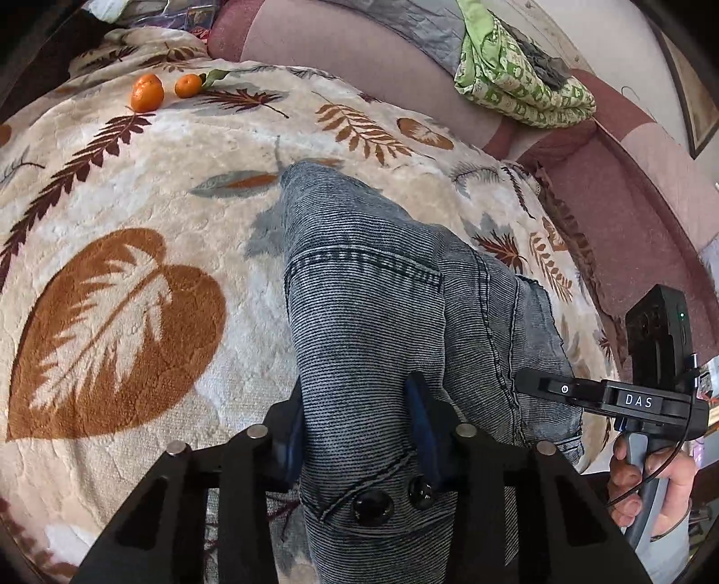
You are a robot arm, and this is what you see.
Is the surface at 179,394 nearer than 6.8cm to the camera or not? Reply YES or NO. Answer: NO.
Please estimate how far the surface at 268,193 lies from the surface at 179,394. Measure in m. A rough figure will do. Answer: ~0.15m.
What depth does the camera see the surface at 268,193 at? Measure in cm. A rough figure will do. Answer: ~18cm.
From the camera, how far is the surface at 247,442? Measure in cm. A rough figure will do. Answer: ~7cm.
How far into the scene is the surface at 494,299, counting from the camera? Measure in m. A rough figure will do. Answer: ~0.16m.
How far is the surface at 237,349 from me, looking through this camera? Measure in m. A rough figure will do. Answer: ~0.12m.
